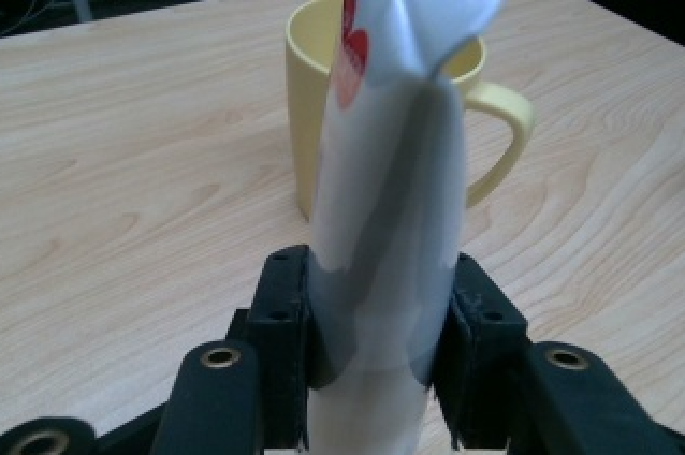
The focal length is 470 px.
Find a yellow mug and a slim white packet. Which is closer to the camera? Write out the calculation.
Yellow mug: at (314, 22), depth ≈ 23.9 cm
Slim white packet: at (387, 213), depth ≈ 6.6 cm
Comparison: 6.6 < 23.9
Closer to the camera: slim white packet
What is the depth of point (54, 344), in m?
0.211
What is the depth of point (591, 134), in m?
0.338
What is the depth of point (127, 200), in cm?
26.9
